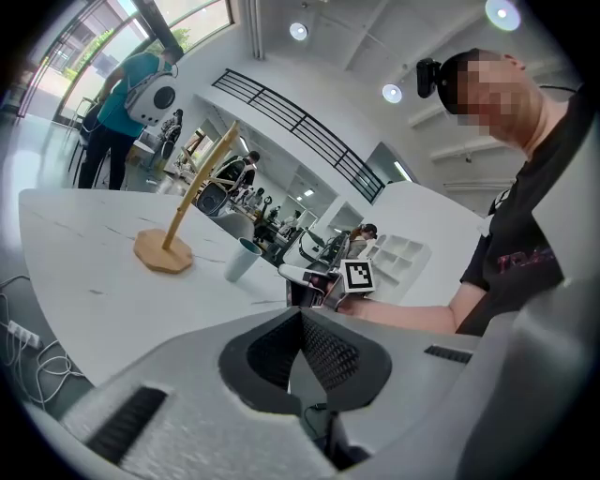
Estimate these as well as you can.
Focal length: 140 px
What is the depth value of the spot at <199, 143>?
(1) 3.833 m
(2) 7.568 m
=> 1
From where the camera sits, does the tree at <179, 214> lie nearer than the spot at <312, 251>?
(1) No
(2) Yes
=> 2
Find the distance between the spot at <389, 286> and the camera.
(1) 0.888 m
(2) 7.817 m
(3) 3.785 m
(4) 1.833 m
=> 4
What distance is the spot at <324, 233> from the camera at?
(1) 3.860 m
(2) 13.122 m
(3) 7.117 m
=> 1
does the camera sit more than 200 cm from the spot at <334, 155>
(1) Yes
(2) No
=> 1
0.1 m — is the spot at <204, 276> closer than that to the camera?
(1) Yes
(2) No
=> 2
